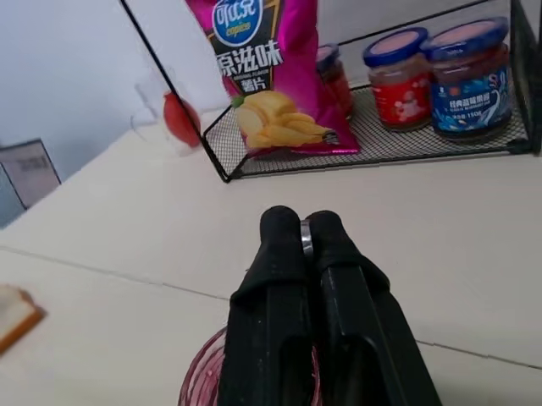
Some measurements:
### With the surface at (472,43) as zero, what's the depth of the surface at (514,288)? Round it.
About -6cm.

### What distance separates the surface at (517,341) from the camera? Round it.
About 16cm.

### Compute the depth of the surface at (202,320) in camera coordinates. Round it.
About 25cm.

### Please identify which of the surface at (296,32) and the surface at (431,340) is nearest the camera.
The surface at (431,340).

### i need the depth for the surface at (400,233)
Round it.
About 24cm.

